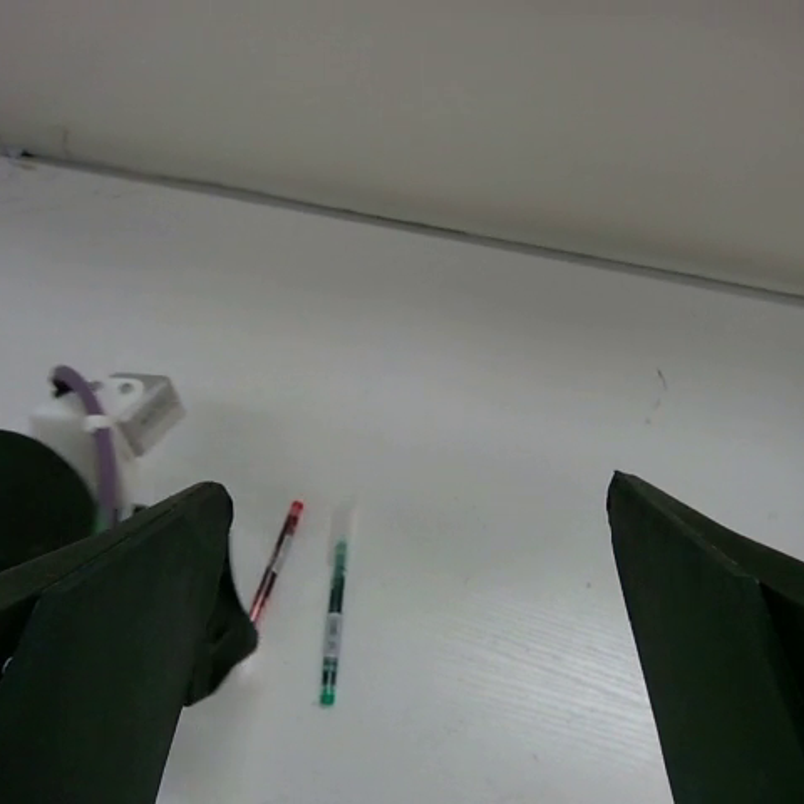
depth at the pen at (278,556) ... 49 cm
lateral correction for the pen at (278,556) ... left
